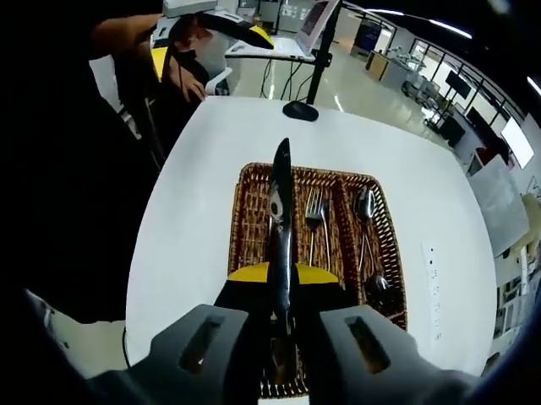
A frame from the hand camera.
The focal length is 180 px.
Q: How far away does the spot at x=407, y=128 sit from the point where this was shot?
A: 2433 millimetres.
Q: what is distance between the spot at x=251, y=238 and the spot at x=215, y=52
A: 913 millimetres.
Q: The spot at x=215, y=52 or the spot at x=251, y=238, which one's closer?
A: The spot at x=251, y=238.
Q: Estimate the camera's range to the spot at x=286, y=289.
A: 92 millimetres.
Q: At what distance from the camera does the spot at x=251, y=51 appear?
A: 406 millimetres.
